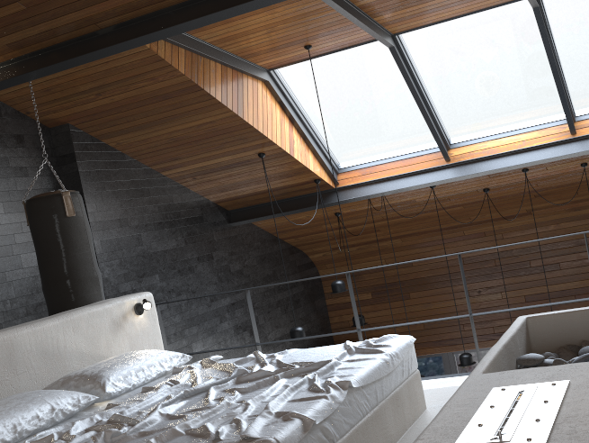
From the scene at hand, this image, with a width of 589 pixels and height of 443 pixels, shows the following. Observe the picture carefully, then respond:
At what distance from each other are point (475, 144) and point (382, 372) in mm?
4839

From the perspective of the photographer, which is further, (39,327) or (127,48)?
(127,48)

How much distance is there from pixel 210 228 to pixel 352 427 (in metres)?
5.73

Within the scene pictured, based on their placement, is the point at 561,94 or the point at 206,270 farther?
the point at 206,270

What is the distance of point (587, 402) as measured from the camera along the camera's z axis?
8.73 ft

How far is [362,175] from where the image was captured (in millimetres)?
8789

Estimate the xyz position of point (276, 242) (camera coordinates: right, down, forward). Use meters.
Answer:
(-0.23, 0.28, 10.42)

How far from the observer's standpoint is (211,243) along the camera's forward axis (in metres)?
9.01

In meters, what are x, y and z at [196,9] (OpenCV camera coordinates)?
(-0.66, -1.45, 5.56)

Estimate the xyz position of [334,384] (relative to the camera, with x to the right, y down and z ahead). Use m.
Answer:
(0.18, 0.72, 3.48)

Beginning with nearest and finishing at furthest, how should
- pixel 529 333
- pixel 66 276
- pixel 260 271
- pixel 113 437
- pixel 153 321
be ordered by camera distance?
pixel 113 437 → pixel 529 333 → pixel 153 321 → pixel 66 276 → pixel 260 271

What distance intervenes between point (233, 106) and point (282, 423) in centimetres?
446

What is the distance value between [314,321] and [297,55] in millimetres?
4580

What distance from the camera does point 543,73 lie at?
7.49 m

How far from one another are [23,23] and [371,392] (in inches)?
148

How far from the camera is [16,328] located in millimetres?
4558

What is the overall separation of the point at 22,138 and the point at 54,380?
2983mm

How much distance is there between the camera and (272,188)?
8856 millimetres

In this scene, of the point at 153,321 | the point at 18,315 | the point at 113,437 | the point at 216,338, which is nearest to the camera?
the point at 113,437

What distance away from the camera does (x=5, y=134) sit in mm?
6849

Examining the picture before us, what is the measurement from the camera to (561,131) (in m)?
7.86

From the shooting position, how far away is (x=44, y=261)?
6.11m
